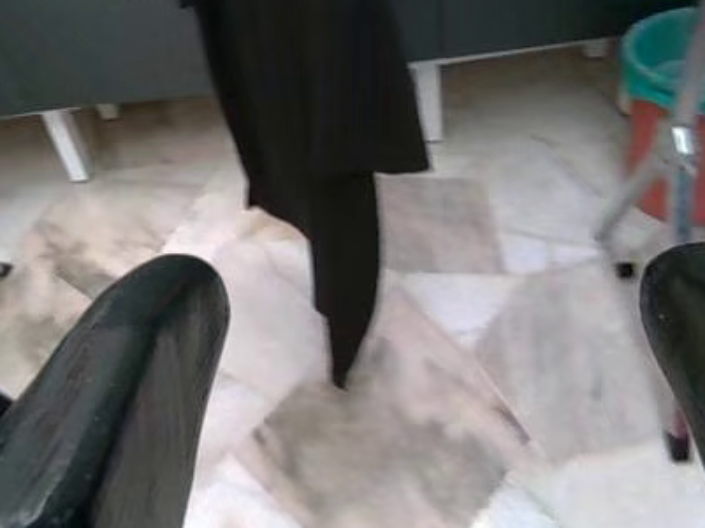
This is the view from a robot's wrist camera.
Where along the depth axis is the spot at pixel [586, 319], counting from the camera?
Approximately 101.5 cm.
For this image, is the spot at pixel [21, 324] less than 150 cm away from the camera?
Yes
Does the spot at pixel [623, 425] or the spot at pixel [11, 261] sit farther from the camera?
It's the spot at pixel [11, 261].
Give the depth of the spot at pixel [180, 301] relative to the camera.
Roughly 8.1 cm.
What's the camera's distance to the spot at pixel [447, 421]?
Close to 92.0 cm.
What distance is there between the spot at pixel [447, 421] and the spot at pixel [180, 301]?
Around 87.4 cm.
